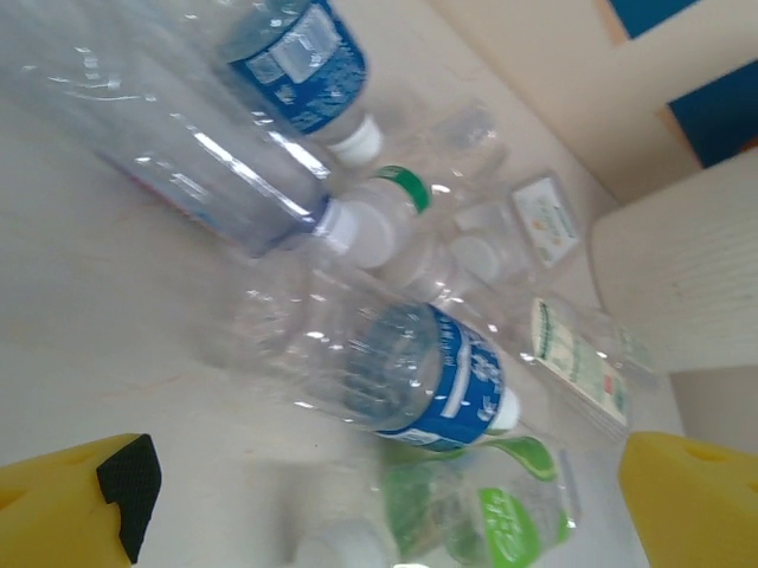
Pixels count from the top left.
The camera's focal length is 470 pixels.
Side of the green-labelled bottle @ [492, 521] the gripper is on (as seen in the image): left
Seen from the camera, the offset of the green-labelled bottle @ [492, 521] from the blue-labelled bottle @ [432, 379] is 25 millimeters to the right, 59 millimeters down and 1 millimeter forward.
